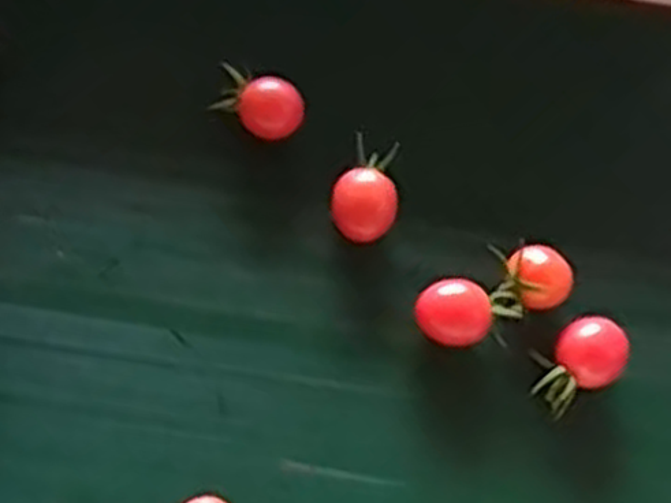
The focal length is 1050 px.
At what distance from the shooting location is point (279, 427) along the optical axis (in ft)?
1.320

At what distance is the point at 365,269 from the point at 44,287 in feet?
0.422

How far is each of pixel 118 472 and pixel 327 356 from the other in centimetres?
9.2

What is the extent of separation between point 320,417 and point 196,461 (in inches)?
2.00

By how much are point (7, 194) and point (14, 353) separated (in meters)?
0.066

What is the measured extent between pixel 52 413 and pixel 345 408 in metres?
0.112

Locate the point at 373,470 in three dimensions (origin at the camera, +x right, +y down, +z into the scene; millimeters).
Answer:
(14, 84, 402)

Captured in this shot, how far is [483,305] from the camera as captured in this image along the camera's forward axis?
0.414 meters

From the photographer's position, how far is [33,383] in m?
0.394

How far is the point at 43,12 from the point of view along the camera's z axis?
19.15 inches

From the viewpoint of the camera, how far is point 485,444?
41.2cm

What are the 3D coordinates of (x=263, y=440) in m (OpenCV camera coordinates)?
(-0.028, 0.072, 0.400)

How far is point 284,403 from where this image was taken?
1.335ft

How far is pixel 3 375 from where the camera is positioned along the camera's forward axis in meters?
0.392

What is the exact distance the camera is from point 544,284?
1.372 feet

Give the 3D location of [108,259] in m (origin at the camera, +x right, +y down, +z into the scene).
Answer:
(-0.091, 0.003, 0.417)

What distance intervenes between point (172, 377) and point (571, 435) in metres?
0.158

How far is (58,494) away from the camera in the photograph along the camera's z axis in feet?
1.263
